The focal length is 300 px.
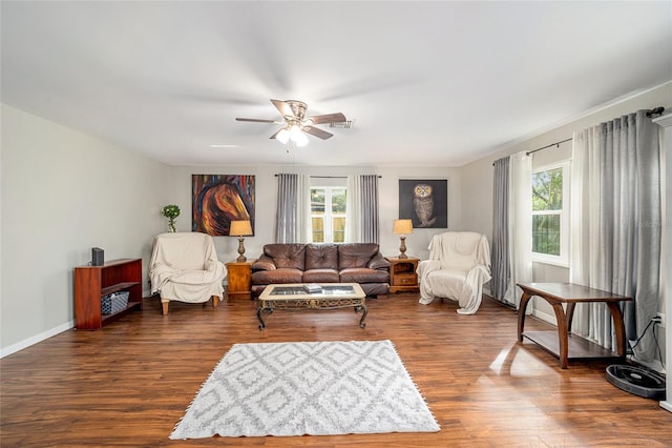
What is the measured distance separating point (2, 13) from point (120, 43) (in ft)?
1.66

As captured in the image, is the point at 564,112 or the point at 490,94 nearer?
the point at 490,94

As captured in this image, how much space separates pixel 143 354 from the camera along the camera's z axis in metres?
2.83

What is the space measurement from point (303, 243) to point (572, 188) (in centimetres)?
416

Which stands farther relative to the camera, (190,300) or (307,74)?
(190,300)

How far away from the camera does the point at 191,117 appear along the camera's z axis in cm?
314

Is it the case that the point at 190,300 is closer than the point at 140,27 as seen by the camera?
No

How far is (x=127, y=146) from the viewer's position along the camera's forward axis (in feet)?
14.3

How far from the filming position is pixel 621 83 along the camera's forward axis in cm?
243

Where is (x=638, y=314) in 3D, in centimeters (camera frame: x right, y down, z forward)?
(259, 78, 253)

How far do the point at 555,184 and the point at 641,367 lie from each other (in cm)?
211

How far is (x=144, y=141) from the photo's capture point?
13.4 feet

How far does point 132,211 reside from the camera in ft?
15.3

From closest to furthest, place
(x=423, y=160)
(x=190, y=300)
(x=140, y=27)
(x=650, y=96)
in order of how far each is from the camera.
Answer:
(x=140, y=27) → (x=650, y=96) → (x=190, y=300) → (x=423, y=160)

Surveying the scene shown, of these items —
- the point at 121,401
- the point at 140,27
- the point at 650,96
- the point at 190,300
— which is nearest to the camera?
the point at 140,27

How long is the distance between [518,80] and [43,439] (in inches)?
158

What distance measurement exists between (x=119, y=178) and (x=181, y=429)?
12.9 feet

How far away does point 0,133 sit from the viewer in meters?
2.75

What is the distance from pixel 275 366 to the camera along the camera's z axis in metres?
2.56

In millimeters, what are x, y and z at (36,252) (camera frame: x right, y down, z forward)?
(-3136, 302, 3098)

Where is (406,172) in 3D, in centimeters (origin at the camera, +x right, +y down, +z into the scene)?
(145, -104, 605)

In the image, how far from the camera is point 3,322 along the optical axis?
2781 mm

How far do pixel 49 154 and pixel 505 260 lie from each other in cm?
593
